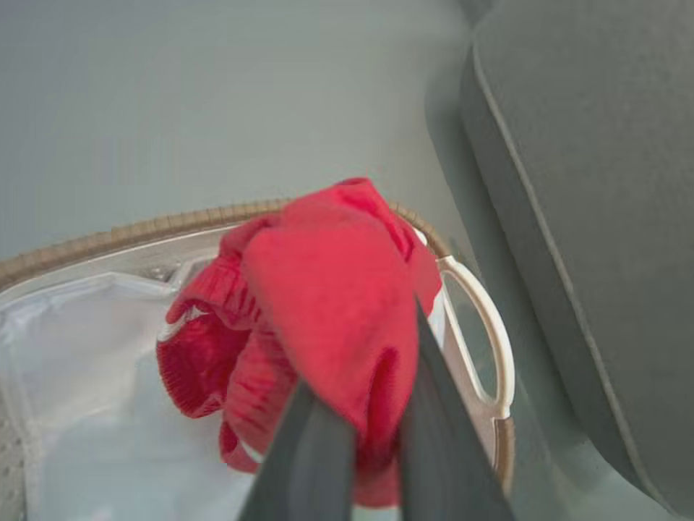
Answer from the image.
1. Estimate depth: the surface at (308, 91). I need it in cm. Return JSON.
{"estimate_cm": 39.2}
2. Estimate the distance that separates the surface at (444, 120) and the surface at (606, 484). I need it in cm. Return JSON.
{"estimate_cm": 53.1}
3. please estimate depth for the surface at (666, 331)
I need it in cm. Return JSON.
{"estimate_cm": 26.1}
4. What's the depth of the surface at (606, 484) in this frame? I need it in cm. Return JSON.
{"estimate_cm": 44.4}
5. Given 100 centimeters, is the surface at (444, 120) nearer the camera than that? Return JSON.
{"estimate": true}
